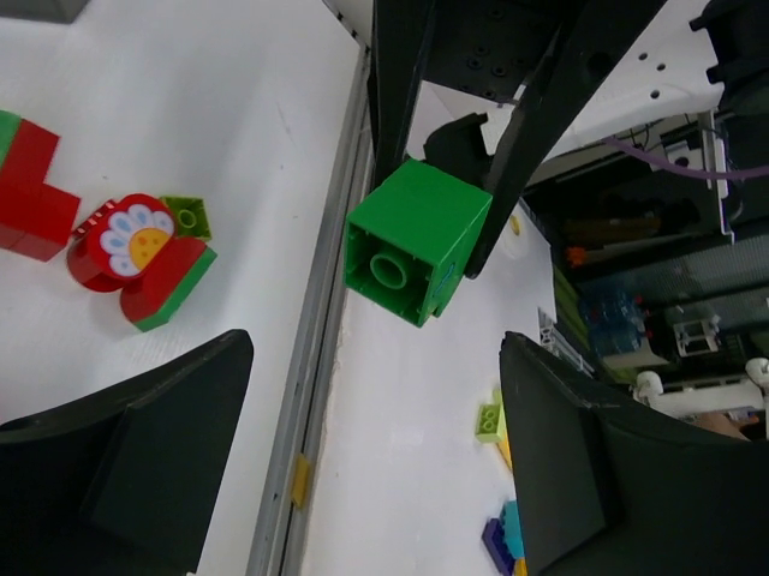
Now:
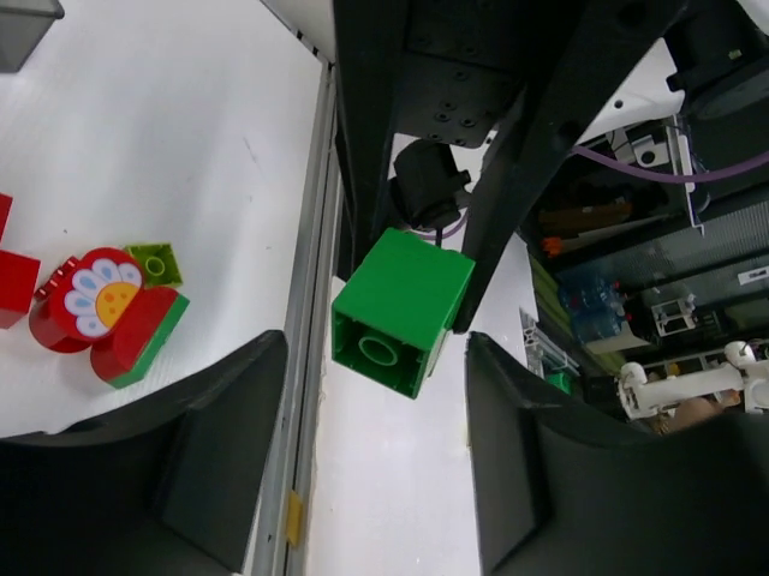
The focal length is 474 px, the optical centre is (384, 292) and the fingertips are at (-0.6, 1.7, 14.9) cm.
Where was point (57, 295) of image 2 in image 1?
[93, 234]
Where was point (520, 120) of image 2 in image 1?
[551, 55]
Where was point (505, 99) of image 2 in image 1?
[538, 47]
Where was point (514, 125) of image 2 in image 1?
[545, 61]
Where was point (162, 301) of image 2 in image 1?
[191, 252]
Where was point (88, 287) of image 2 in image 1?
[123, 229]
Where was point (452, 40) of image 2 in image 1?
out of view
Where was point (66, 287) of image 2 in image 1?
[103, 227]
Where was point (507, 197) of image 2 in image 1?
[531, 131]
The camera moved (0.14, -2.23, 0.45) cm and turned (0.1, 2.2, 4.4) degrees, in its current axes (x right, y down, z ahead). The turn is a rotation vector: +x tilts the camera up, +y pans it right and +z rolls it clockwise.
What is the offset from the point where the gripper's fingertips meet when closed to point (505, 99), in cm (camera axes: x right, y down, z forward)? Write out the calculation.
Same point in image 1: (538, 47)
Lens distortion: small
With the camera's turn undone = (538, 47) rotated by (-0.1, -2.2, -4.4) degrees = (499, 40)
Disparity in y = 40 - 99 = -59 px
Pixels from centre = 40 - 292 = -252 px
Depth = (focal length * move down - pixels from centre * move ahead) / disparity = (474 * (-2.23) - (-252) * 0.45) / (-59) = (-1057.02 - (-113.4)) / (-59) = -943.62 / (-59) = 16.0 cm
Right of the camera = (x - centre x) * depth / focal length = (505 - 384) * 16.0 / 474 = 4.1 cm
Down from the camera = (y - centre y) * depth / focal length = (99 - 292) * 16.0 / 474 = -6.5 cm
Offset = (right, down, depth) - fingertips = (4.1, -6.5, 16.0) - (-0.6, 1.7, 14.9) = (4.7, -8.2, 1.1) cm
Would the fingertips close on that exact spot? no
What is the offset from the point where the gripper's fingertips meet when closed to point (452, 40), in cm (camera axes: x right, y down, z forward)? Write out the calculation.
Same point in image 1: out of view, so can't triangulate
Depth by eye ≈ 14.2 cm
Right of the camera = (x - centre x) * depth / focal length = (452 - 384) * 14.2 / 474 = 2.0 cm
Down from the camera = (y - centre y) * depth / focal length = (40 - 292) * 14.2 / 474 = -7.5 cm
Offset = (right, down, depth) - fingertips = (2.0, -7.5, 14.2) - (-0.6, 1.7, 14.9) = (2.6, -9.2, -0.7) cm
Would the fingertips close on that exact spot? no
